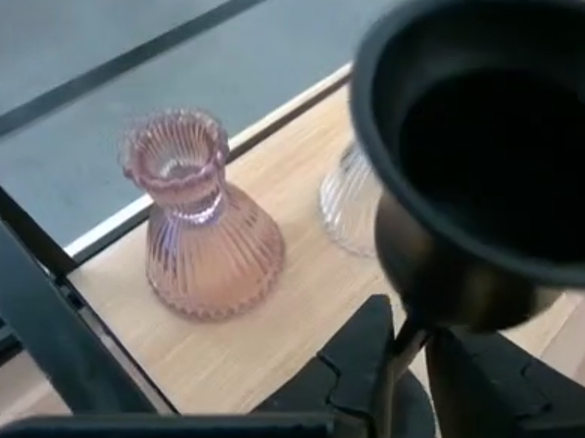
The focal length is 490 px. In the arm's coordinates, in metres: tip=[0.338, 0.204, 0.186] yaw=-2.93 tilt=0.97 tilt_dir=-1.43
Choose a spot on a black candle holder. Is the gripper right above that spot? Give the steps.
Black candle holder: pixel (542, 153)
Where the gripper would land: (410, 316)
Offset right in the image ≈ 0.014 m
Offset up in the image ≈ 0.010 m
Image right, in the arm's axes = (cos(yaw), sin(yaw)) = (cos(-2.93), sin(-2.93)) = (-0.978, -0.210)
Image up, in the arm's axes = (-sin(yaw), cos(yaw)) = (0.210, -0.978)
Move = offset right · image right + offset up · image up = 0.014 · (-0.978, -0.210) + 0.010 · (0.210, -0.978) = (-0.012, -0.013) m
Target = tip + move = (0.338, 0.204) + (-0.012, -0.013) = (0.326, 0.191) m
Length of the move = √((-0.012)² + (-0.013)²) = 0.018 m
Lined up (within 0.02 m)? 0.018 < 0.02, so yes
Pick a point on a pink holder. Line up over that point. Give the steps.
Pink holder: pixel (194, 212)
Where the gripper would land: (410, 316)
Offset right in the image ≈ -0.077 m
Offset up in the image ≈ 0.079 m
Image right, in the arm's axes = (cos(yaw), sin(yaw)) = (cos(-2.93), sin(-2.93)) = (-0.978, -0.210)
Image up, in the arm's axes = (-sin(yaw), cos(yaw)) = (0.210, -0.978)
Move = offset right · image right + offset up · image up = -0.077 · (-0.978, -0.210) + 0.079 · (0.210, -0.978) = (0.092, -0.061) m
Target = tip + move = (0.338, 0.204) + (0.092, -0.061) = (0.430, 0.143) m
Length of the move = √(0.092² + (-0.061)²) = 0.110 m
Lined up before the move (within 0.02 m)? 0.110 ≥ 0.02, so no
